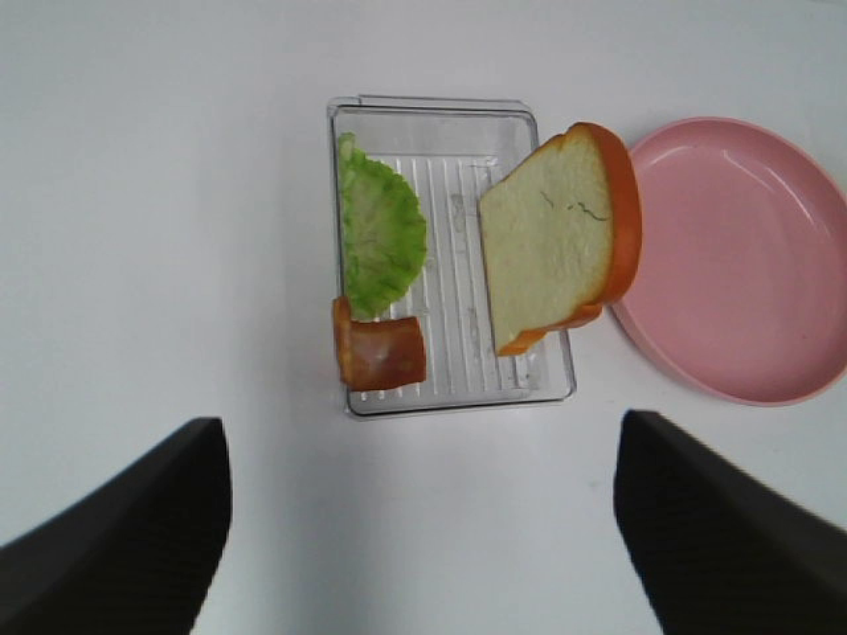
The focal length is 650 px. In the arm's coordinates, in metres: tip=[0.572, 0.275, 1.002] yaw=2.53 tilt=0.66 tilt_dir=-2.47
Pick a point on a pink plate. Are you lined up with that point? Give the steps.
Pink plate: pixel (733, 304)
Spot straight below the gripper: (307, 463)
Gap right in the picture ≈ 0.293 m
Gap up in the picture ≈ 0.113 m
Picture right, in the arm's axes = (cos(yaw), sin(yaw)) = (cos(2.53), sin(2.53)) = (-0.819, 0.574)
Picture up, in the arm's axes = (-sin(yaw), cos(yaw)) = (-0.574, -0.819)
Move = gap right × picture right + gap up × picture up = 0.293 × (-0.819, 0.574) + 0.113 × (-0.574, -0.819) = (-0.305, 0.076) m
New position = tip + move = (0.572, 0.275) + (-0.305, 0.076) = (0.267, 0.351) m
Length of the move = √((-0.305)² + 0.076²) = 0.314 m
Lined up (within 0.02 m)? 0.314 ≥ 0.02, so no
